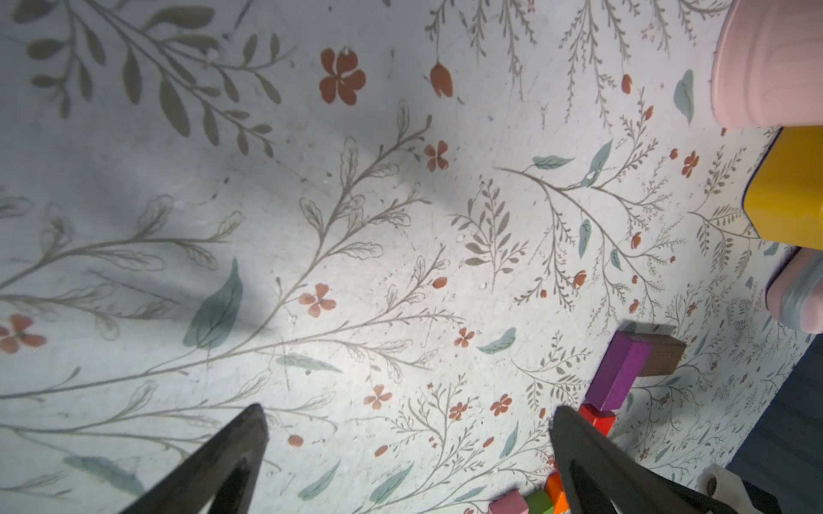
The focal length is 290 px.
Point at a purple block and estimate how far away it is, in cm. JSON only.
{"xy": [627, 354], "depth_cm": 21.4}
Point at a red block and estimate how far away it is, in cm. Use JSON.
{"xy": [601, 418], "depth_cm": 22.7}
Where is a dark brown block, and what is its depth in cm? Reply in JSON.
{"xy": [667, 348], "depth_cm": 23.6}
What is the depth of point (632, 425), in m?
0.29
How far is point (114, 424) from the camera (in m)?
0.10
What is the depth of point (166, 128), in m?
0.09
